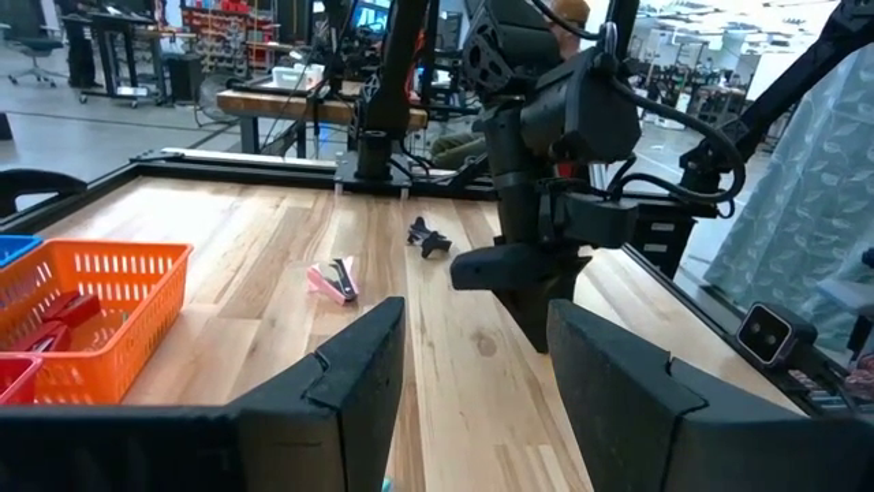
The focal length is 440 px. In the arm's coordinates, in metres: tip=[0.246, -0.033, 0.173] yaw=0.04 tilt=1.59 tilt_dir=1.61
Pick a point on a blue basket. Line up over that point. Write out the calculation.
Blue basket: pixel (17, 245)
Where the gripper would land: below the image
Error right in the image ≈ -0.339 m
Error up in the image ≈ 0.232 m
Image right, in the arm's axes = (cos(yaw), sin(yaw)) = (cos(0.04), sin(0.04)) = (0.999, 0.040)
Image up, in the arm's axes = (-sin(yaw), cos(yaw)) = (-0.040, 0.999)
Move = error right × image right + error up × image up = -0.339 × (0.999, 0.040) + 0.232 × (-0.040, 0.999) = (-0.348, 0.218) m
Goal = tip + move = (0.246, -0.033) + (-0.348, 0.218) = (-0.102, 0.185) m
Length of the move = √((-0.348)² + 0.218²) = 0.411 m
Lined up before the move (within 0.02 m)? 0.411 ≥ 0.02, so no
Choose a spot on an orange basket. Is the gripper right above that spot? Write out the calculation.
Orange basket: pixel (129, 272)
Where the gripper would land: below the image
Error right in the image ≈ -0.267 m
Error up in the image ≈ 0.251 m
Image right, in the arm's axes = (cos(yaw), sin(yaw)) = (cos(0.04), sin(0.04)) = (0.999, 0.040)
Image up, in the arm's axes = (-sin(yaw), cos(yaw)) = (-0.040, 0.999)
Move = error right × image right + error up × image up = -0.267 × (0.999, 0.040) + 0.251 × (-0.040, 0.999) = (-0.277, 0.240) m
Goal = tip + move = (0.246, -0.033) + (-0.277, 0.240) = (-0.031, 0.207) m
Length of the move = √((-0.277)² + 0.240²) = 0.367 m
Lined up (within 0.02 m)? 0.367 ≥ 0.02, so no
